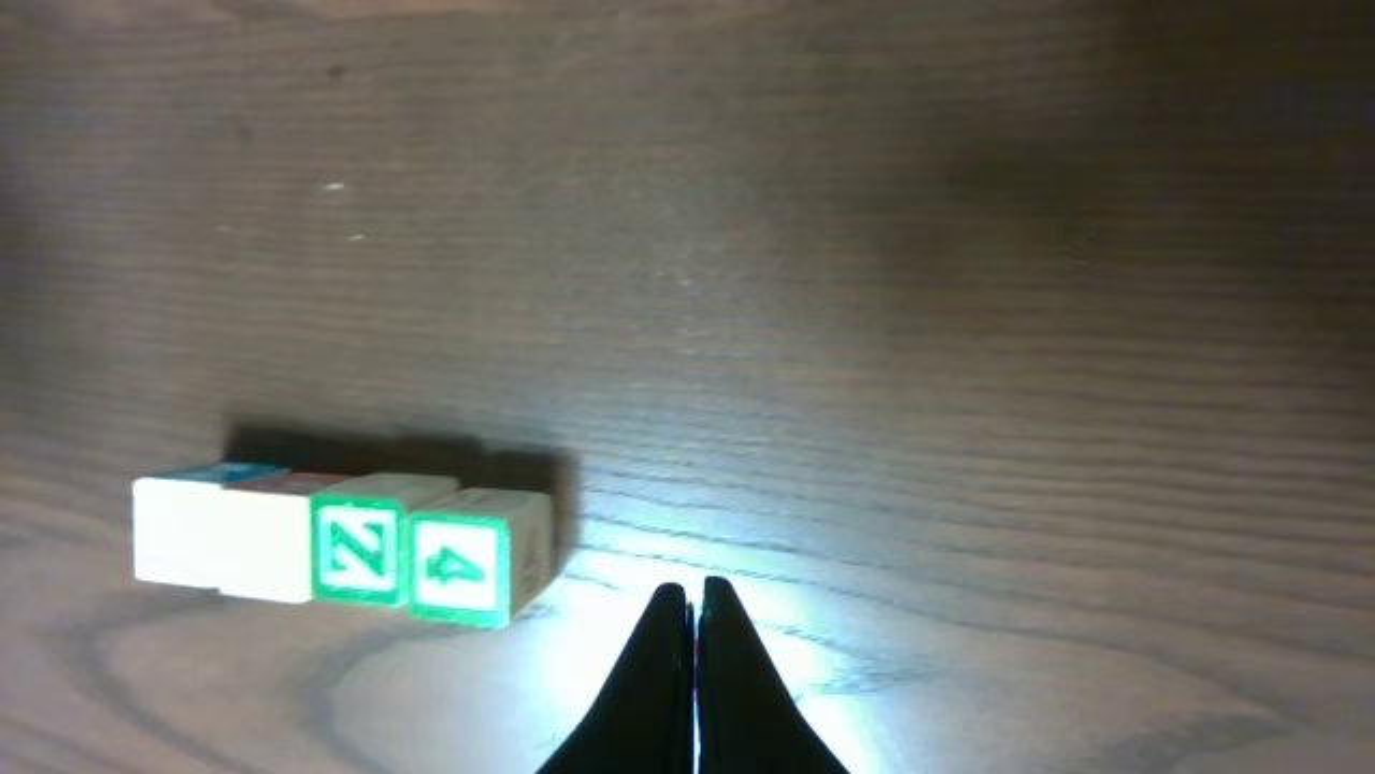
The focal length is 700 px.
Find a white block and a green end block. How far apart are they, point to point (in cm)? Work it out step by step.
White block: pixel (179, 495), depth ≈ 20.0 cm
Green end block: pixel (456, 551), depth ≈ 18.2 cm
Difference across the image ≈ 8.7 cm
Depth difference = 20.0 − 18.2 = 1.8 cm
Total distance = √(difference across the image² + depth difference²) = √(8.7² + 1.8²) = 8.9 cm
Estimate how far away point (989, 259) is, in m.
0.180
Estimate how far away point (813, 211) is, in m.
0.188
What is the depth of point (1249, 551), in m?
0.171
